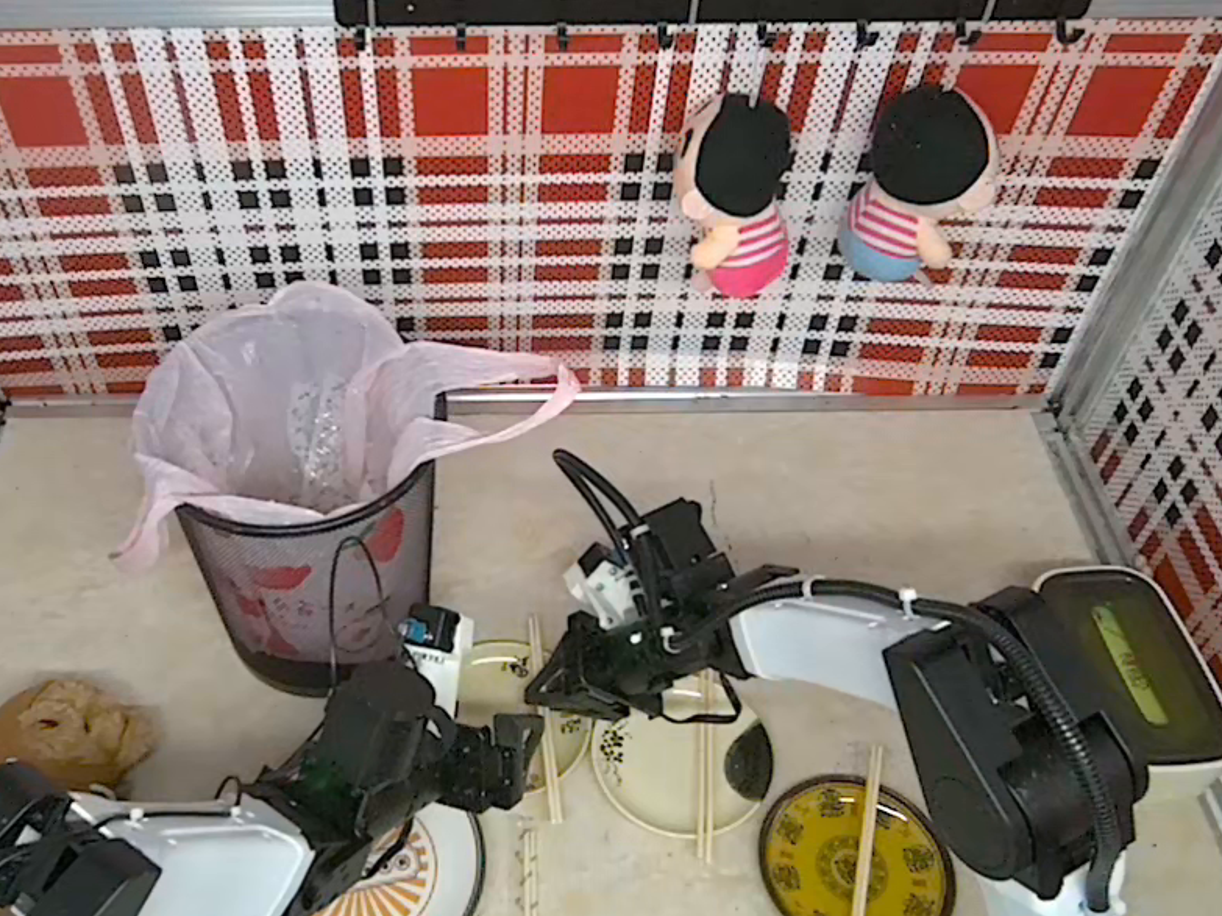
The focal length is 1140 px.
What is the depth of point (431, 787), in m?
0.802
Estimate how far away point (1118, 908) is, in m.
0.579
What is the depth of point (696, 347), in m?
1.266
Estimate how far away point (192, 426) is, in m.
0.903
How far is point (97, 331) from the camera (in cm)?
121.7
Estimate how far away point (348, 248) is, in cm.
114.4
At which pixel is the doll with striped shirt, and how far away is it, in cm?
(890, 234), 100.7 cm
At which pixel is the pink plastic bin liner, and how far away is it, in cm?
(278, 401), 96.7 cm
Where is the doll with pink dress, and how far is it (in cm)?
(743, 252), 100.5 cm
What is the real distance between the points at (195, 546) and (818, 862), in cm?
55.4
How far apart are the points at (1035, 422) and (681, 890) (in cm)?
67.0
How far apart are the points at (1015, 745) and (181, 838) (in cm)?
41.4
